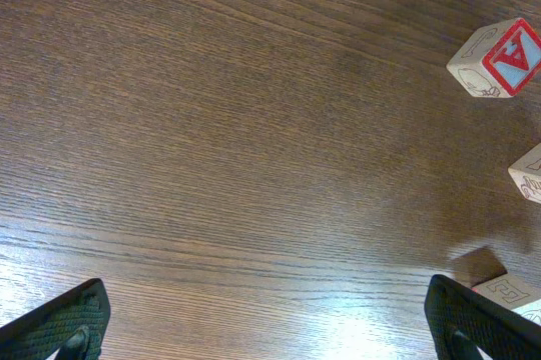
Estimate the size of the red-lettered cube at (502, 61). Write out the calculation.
Real size ≈ 4.2 cm
Opposite edges: (474, 33), (525, 84)
Size in the image = √((525 − 474)² + (84 − 33)²) = 72 px
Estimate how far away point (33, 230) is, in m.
0.202
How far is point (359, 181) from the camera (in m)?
0.214
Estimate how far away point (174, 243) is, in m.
0.213
